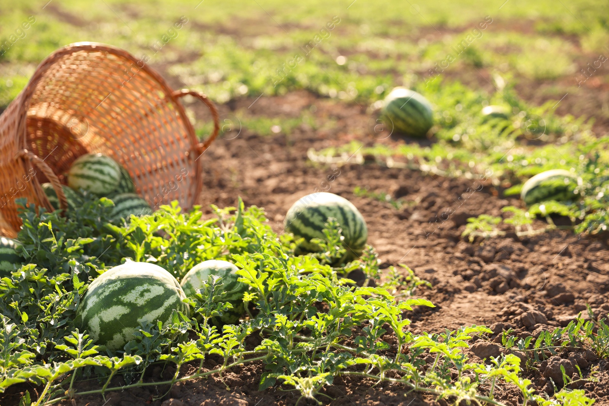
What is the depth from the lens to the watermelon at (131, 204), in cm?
350.0
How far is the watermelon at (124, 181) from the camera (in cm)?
382.0
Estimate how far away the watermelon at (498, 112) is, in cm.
608.6
